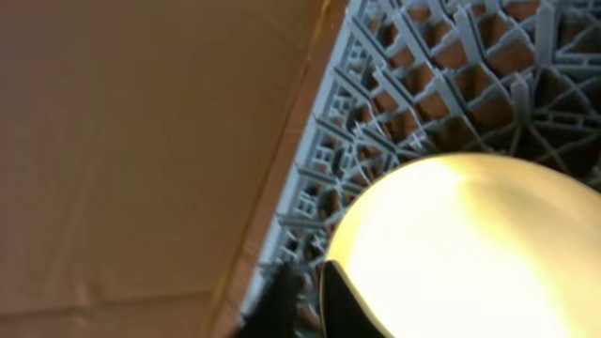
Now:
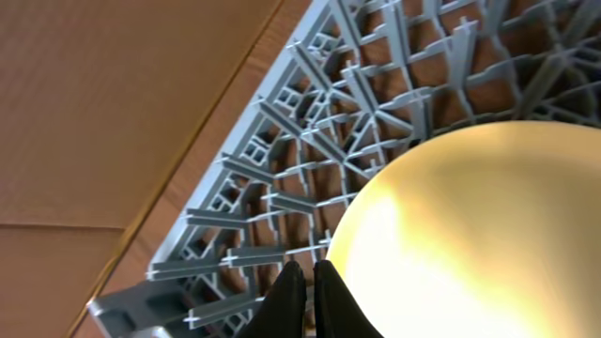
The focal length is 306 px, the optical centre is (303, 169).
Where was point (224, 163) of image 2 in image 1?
[280, 222]
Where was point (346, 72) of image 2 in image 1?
[356, 131]
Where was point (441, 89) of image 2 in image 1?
[447, 119]
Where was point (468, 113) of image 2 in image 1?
[476, 134]
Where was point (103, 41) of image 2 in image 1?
[178, 150]
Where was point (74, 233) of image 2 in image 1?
[178, 300]
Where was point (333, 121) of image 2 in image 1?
[363, 167]
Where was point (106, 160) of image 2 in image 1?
[192, 237]
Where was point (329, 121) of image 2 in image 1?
[359, 168]
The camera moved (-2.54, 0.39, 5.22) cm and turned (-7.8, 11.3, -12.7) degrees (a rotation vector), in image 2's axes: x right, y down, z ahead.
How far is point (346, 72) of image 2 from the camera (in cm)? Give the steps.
Match in image 1: (356, 131)
Lens distortion: small
With the camera's turn undone = (356, 131) rotated by (7.8, -11.3, 12.7) degrees = (308, 95)
Parallax in x = 308 - 346 = -38 px
Pixels from centre = 308 - 303 = 5 px
Depth = (focal length · move right - pixels from centre · move ahead) / parallax = (306 · (-2.54) - 5 · 5.22) / (-38) = (-777.24 - 26.1) / (-38) = -803.34 / (-38) = 21.1 cm
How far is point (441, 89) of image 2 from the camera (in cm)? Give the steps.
Match in image 1: (447, 119)
Lens distortion: small
With the camera's turn undone = (447, 119) rotated by (7.8, -11.3, 12.7) degrees = (393, 106)
Parallax in x = 393 - 441 = -48 px
Pixels from centre = 393 - 303 = 90 px
Depth = (focal length · move right - pixels from centre · move ahead) / parallax = (306 · (-2.54) - 90 · 5.22) / (-48) = (-777.24 - 469.8) / (-48) = -1247.04 / (-48) = 26.0 cm
